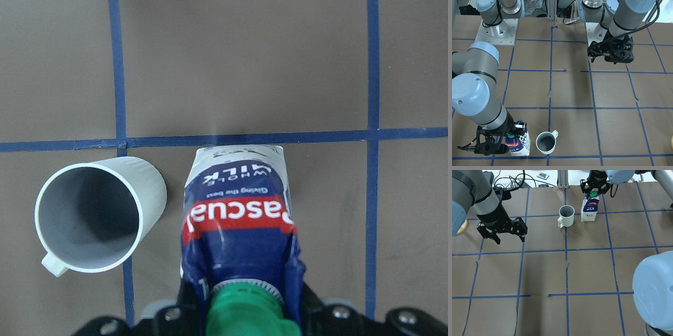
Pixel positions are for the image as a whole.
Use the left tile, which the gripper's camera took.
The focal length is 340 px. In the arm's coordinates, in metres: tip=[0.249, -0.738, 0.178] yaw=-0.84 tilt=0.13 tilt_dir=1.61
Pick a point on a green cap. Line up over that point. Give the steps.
Green cap: pixel (246, 310)
Going straight down, the gripper lands at: (239, 282)
Error right in the picture ~ 0.003 m
Error up in the picture ~ 0.007 m (measured in the arm's xy plane; from this camera angle, the point appears below the landing spot)
Picture right, in the arm's axes = (cos(yaw), sin(yaw)) = (cos(-0.84), sin(-0.84)) = (0.667, -0.745)
Picture up, in the arm's axes = (-sin(yaw), cos(yaw)) = (0.745, 0.667)
Move = error right * picture right + error up * picture up = 0.003 * (0.667, -0.745) + 0.007 * (0.745, 0.667) = (0.007, 0.002) m
Goal = tip + move = (0.249, -0.738) + (0.007, 0.002) = (0.256, -0.736) m
Distance to move = sqrt(0.007**2 + 0.002**2) = 0.007 m
Lined up already (within 0.02 m)? 0.007 < 0.02, so yes
